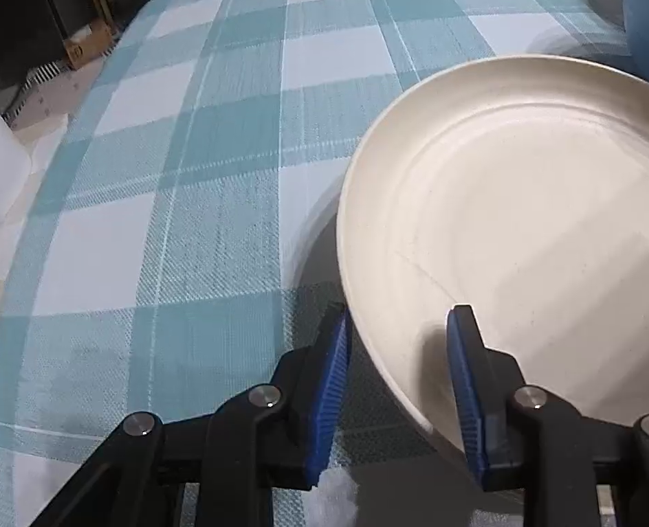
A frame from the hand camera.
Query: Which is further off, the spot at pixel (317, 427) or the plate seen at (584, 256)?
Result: the plate seen at (584, 256)
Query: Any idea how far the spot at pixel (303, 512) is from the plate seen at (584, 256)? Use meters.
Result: 0.172 m
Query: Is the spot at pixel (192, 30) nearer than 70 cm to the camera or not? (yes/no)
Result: yes
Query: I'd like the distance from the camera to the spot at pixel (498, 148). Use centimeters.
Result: 19.8 cm
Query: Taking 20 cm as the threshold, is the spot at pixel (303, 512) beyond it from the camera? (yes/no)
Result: no
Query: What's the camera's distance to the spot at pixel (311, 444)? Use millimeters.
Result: 79 mm
